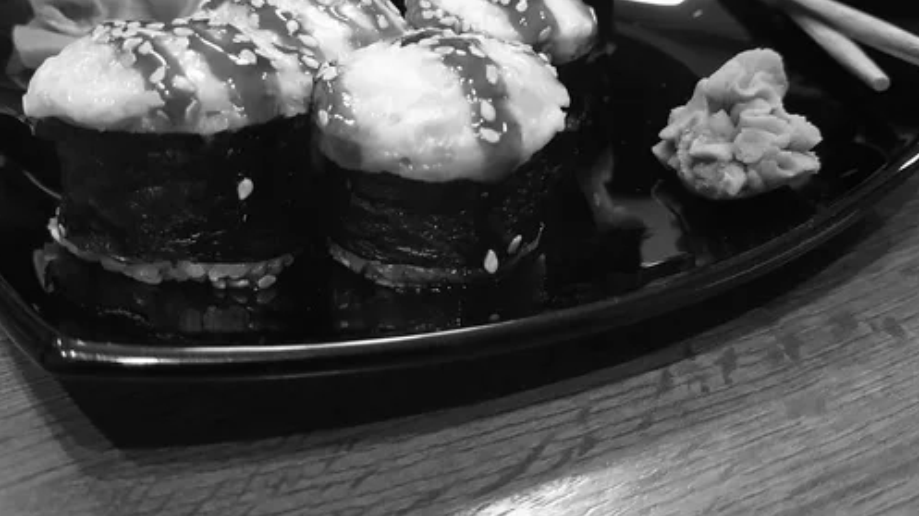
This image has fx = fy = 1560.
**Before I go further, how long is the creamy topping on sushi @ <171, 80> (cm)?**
5

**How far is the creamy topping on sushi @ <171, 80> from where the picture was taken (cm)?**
27

